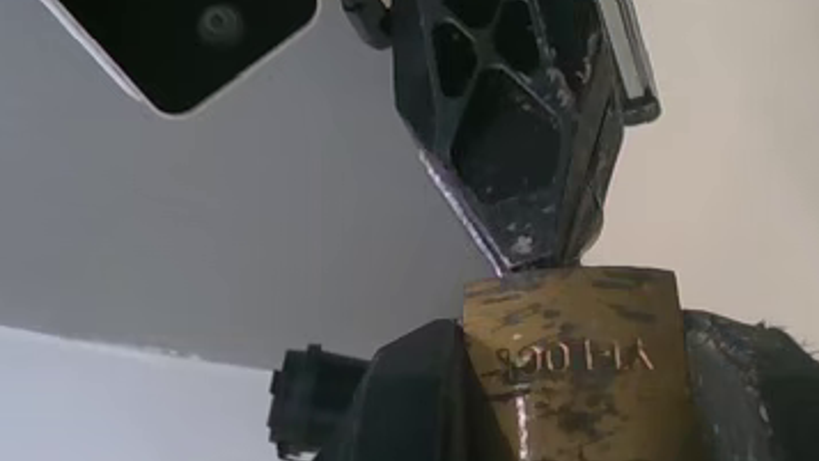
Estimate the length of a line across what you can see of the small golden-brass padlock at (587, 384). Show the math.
Real size ≈ 2.1 cm
Endpoints: (483, 389), (689, 380)
Size in the image = √((689 - 483)² + (389 - 380)²) = 206 px
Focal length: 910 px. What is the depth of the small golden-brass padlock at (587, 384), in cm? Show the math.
Distance from the camera = focal length · real size / size in the image = 910 · 2.1 / 206 = 9.3 cm
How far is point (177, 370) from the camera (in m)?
1.02
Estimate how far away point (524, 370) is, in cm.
9.4
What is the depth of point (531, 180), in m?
0.11
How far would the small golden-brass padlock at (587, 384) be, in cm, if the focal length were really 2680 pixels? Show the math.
Distance from the camera = focal length · real size / size in the image = 2680 · 2.1 / 206 = 27.3 cm
